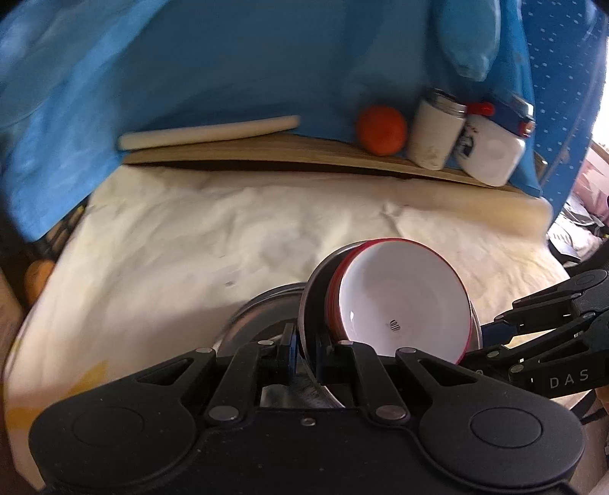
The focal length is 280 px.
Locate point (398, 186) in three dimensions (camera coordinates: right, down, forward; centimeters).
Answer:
(14.0, -11.6, 41.5)

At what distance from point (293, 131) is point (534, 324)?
35.8 centimetres

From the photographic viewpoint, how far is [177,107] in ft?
0.963

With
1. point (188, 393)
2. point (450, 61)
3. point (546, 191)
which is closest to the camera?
point (188, 393)

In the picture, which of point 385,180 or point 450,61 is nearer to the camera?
point 450,61

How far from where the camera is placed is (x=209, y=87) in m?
0.294

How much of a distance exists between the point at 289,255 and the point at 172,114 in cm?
23.6

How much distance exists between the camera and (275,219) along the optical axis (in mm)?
337

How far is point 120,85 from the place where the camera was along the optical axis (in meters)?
0.226

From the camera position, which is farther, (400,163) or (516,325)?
(400,163)

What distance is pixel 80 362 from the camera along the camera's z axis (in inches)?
6.43

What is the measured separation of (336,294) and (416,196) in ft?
1.109

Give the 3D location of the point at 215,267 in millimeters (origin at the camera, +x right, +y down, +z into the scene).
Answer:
(-91, 6, 272)

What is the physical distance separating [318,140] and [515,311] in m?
0.316

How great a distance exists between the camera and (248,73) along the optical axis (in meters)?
0.299

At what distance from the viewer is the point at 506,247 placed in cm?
38.3

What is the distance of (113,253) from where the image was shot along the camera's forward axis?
25.8 centimetres

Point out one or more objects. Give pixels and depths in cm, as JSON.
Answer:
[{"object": "cream cloth", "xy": [190, 236], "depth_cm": 29.6}, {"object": "red cap", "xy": [482, 109], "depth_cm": 31.1}, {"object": "rolling pin", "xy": [209, 131], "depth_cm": 30.9}, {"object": "wooden board", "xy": [267, 154], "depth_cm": 32.8}, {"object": "dark steel bowl", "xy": [316, 297], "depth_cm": 14.9}, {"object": "white canister", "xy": [434, 133], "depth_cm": 32.6}]
